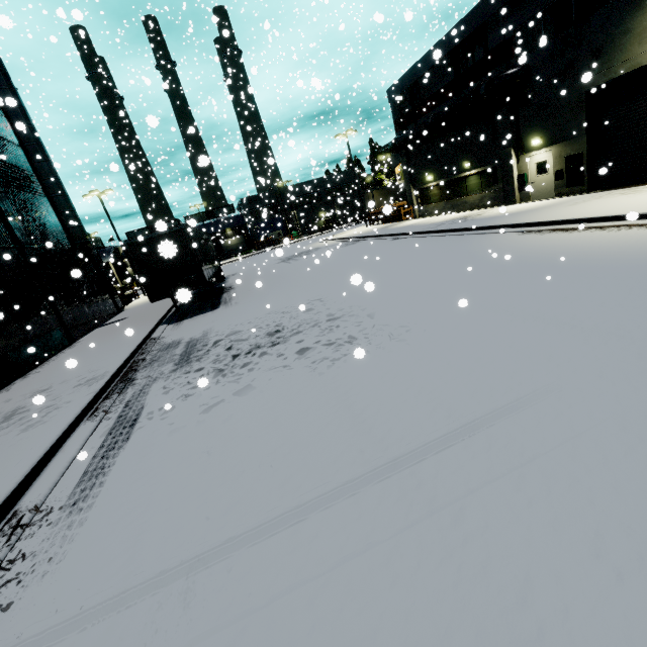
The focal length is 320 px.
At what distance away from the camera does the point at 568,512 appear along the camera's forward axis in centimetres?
251

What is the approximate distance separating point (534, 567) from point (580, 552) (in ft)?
1.13

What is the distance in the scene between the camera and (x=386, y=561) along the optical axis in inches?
100

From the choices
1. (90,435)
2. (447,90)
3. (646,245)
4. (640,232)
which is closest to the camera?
(90,435)

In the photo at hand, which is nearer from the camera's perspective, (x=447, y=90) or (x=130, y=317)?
(x=130, y=317)

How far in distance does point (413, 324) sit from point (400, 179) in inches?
2439

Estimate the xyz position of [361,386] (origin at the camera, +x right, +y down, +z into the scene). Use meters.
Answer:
(0.60, 1.00, 5.11)

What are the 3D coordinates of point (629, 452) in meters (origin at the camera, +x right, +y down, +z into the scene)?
(2.67, 1.13, 2.83)

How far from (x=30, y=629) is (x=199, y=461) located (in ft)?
6.52

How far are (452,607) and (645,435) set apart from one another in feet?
7.83

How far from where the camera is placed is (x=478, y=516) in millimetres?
2666

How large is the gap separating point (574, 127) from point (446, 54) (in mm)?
10382

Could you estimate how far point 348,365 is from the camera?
5945mm

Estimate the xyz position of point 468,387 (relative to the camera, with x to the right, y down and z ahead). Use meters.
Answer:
(1.94, 0.86, 4.34)

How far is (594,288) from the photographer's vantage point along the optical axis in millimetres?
6113

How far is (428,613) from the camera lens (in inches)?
85.1

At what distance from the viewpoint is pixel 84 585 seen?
3.11m

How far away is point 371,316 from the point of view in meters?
8.18

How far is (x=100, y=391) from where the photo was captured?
7.90 m

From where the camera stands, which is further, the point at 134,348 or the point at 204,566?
the point at 134,348

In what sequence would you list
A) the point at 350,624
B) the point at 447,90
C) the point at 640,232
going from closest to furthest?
1. the point at 350,624
2. the point at 640,232
3. the point at 447,90

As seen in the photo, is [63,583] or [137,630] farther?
[63,583]

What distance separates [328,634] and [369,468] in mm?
1476
